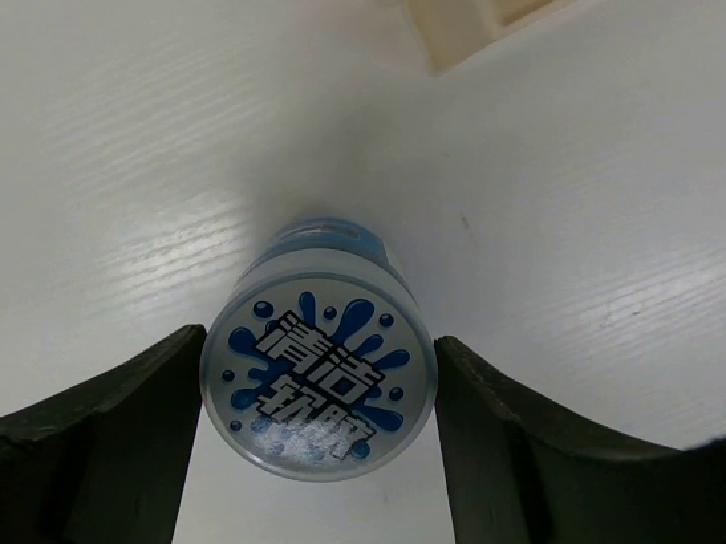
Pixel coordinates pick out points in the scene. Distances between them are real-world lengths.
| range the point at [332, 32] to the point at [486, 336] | 14 cm |
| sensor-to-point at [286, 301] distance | 12 cm |
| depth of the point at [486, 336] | 23 cm |
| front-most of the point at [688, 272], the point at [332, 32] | the point at [332, 32] |
